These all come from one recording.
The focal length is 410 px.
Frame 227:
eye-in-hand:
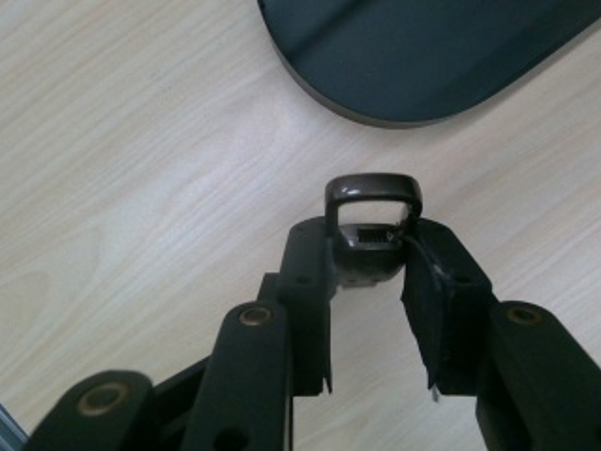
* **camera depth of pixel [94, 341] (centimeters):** 24
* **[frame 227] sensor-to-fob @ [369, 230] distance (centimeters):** 11
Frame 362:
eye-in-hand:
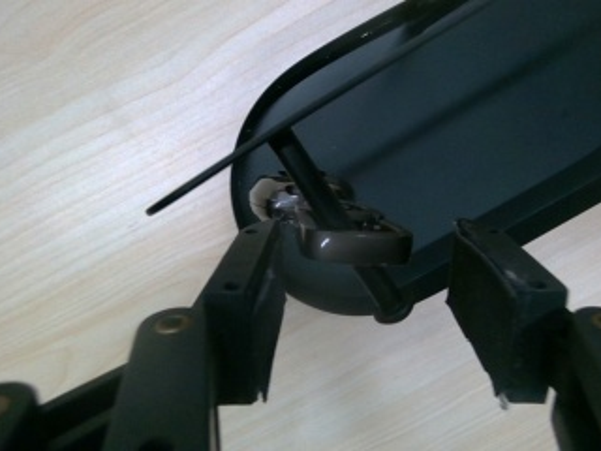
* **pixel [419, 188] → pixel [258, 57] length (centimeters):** 13
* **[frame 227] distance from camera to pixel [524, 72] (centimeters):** 21
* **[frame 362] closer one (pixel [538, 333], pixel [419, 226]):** pixel [538, 333]
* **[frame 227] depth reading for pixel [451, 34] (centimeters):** 22
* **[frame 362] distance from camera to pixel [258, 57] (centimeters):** 24
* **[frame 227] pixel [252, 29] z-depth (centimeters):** 22
